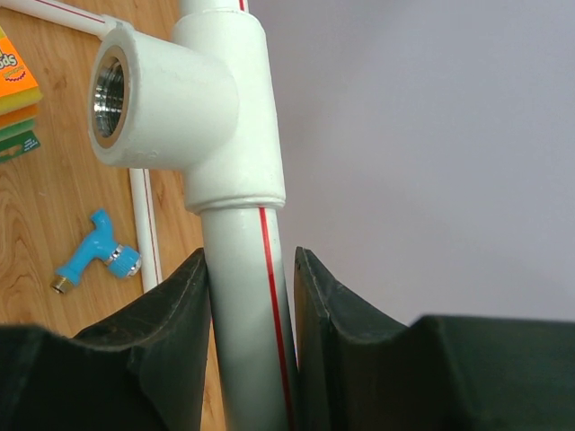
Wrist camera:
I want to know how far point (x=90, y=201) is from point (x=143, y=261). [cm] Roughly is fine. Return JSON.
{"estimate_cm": 10}

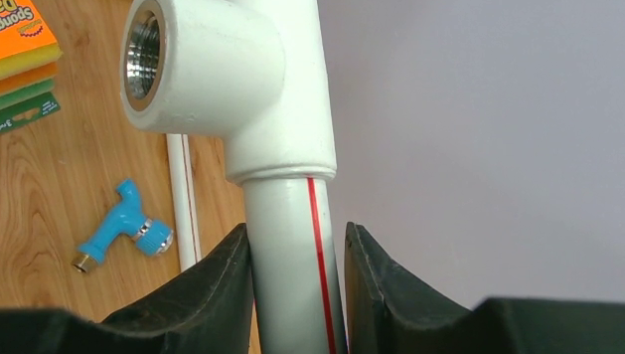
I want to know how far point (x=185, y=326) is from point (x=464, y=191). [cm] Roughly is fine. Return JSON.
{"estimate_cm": 49}

